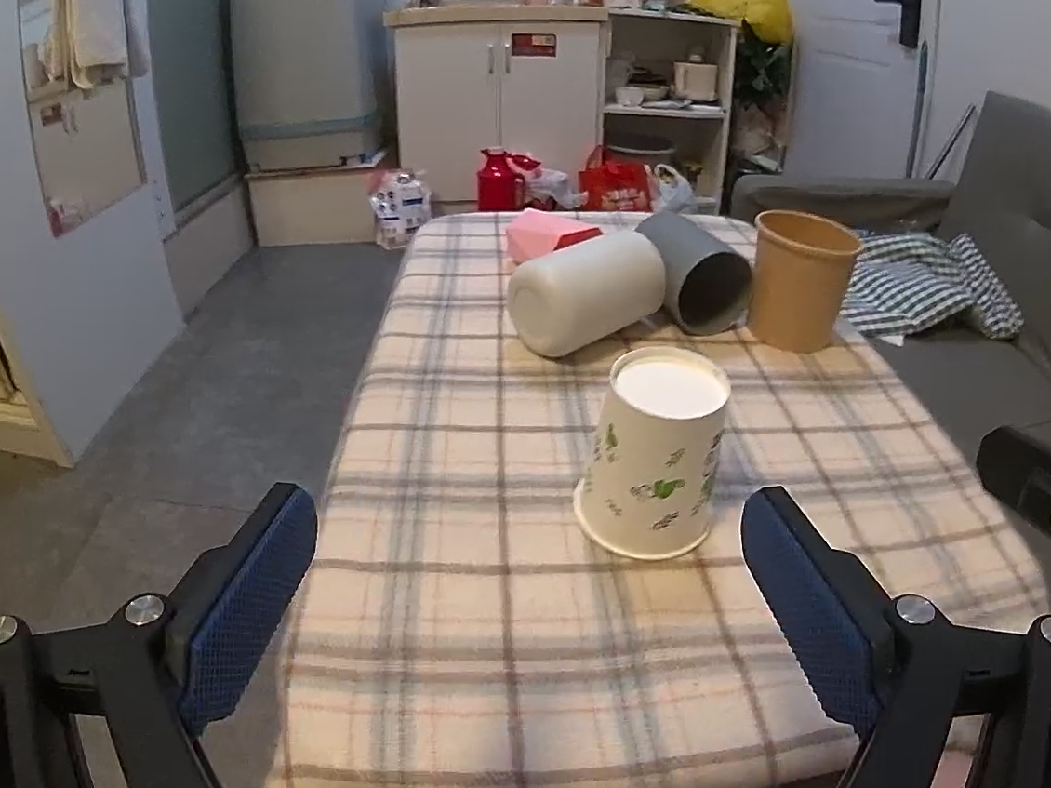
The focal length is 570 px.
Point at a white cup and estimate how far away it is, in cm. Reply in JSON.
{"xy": [644, 487], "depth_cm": 23.6}
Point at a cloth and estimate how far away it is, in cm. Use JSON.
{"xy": [473, 664], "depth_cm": 20.4}
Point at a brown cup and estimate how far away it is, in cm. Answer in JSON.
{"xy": [804, 257], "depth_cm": 36.6}
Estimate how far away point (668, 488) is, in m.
0.234
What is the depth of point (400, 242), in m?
1.898
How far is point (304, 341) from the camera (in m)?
1.393
